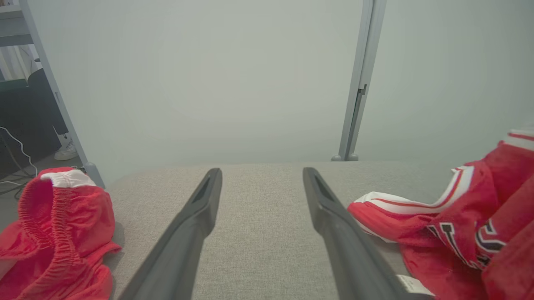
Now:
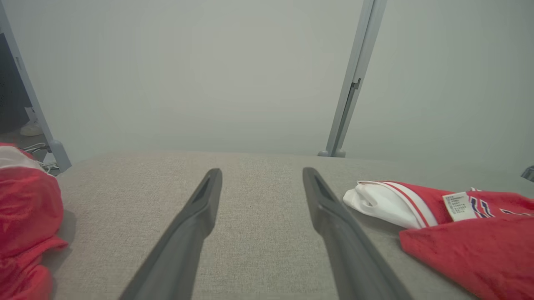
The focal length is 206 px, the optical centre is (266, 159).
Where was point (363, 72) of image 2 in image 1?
[368, 78]
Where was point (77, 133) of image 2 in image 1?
[109, 154]
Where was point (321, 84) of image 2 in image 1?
[329, 93]
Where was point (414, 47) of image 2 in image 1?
[416, 50]
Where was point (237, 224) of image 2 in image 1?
[260, 225]
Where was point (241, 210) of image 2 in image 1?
[262, 213]
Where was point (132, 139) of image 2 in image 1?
[157, 157]
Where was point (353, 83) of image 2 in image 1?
[359, 89]
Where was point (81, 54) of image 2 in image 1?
[111, 85]
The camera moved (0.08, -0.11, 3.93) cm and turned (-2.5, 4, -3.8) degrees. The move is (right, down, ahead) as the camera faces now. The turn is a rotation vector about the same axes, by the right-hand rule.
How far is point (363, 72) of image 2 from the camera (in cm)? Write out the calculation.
Match in image 1: (368, 78)
Lens distortion: small
Corrected for the turn = (368, 78) rotated by (2.5, -4, 3.8) degrees = (358, 77)
Parallax in x = 358 - 363 = -5 px, too small to triangulate
Depth: about 66.1 cm
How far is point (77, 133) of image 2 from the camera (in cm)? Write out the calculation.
Match in image 1: (109, 154)
Lens distortion: too large to triangulate
Depth: about 68.1 cm
